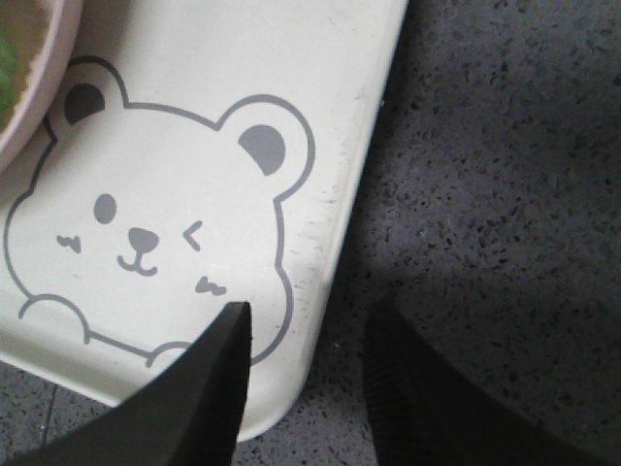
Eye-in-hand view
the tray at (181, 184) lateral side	left
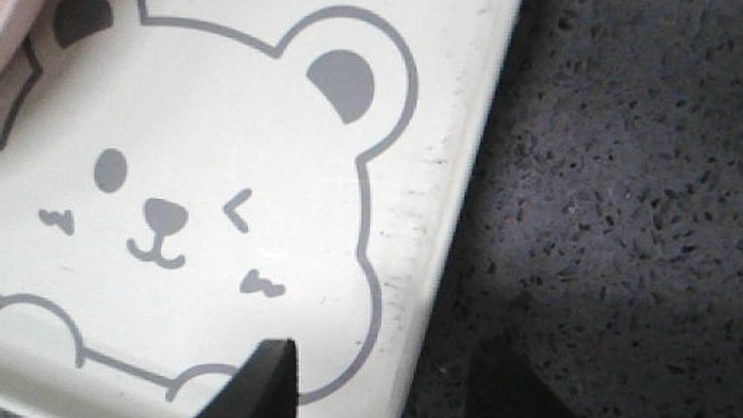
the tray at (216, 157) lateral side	left
